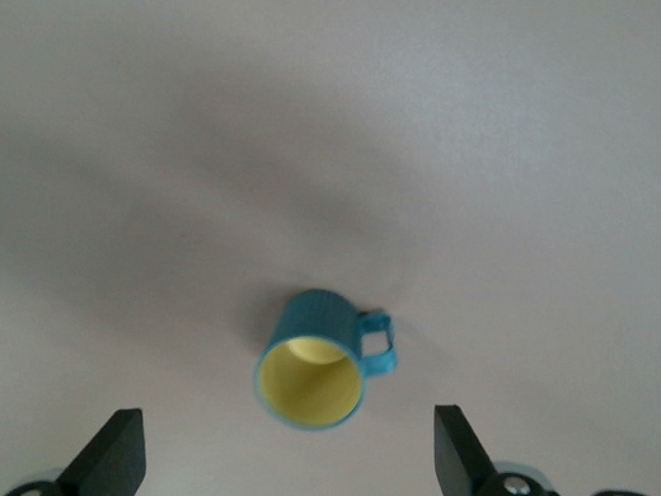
From the viewpoint of this photo, point (605, 45) is 14.5 inches away.
Point (355, 74) appears at a camera distance of 15.3 inches.
Between point (380, 412) and point (439, 8), the lens is nearest to point (439, 8).
From the viewpoint of this photo, point (512, 157) is 15.7 inches away.
As far as I can tell, point (488, 266) is 16.8 inches from the camera.
Point (310, 472) lies at roughly 19.8 inches from the camera.
